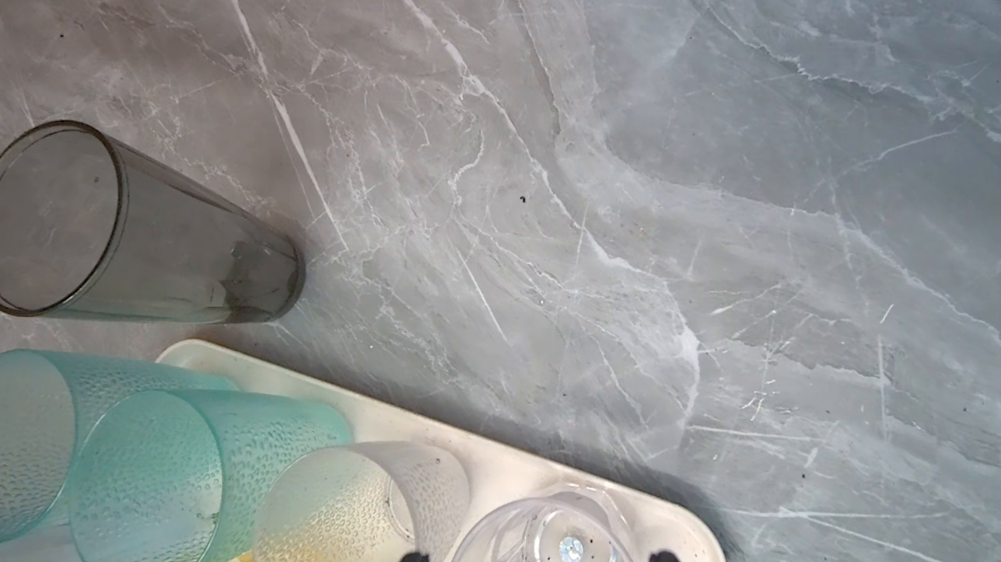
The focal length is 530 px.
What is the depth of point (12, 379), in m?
0.24
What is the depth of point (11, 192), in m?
0.24
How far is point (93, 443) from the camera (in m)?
0.23
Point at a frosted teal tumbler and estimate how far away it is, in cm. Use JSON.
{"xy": [183, 456], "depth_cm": 21.9}
